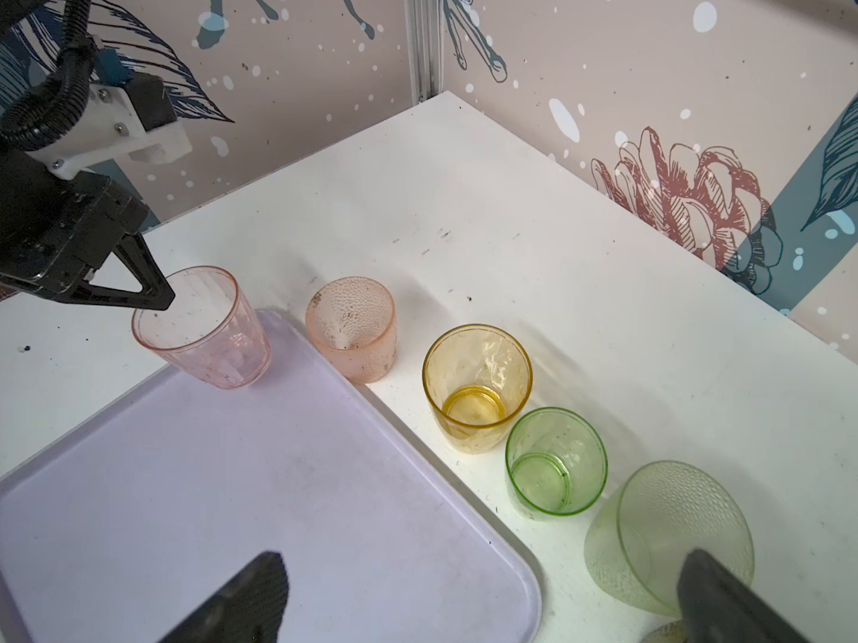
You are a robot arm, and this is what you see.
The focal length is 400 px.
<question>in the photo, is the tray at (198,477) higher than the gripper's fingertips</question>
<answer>yes</answer>
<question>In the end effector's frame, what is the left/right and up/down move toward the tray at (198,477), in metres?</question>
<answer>left: 0.237 and down: 0.159</answer>
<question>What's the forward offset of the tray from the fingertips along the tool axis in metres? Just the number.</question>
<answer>0.192</answer>
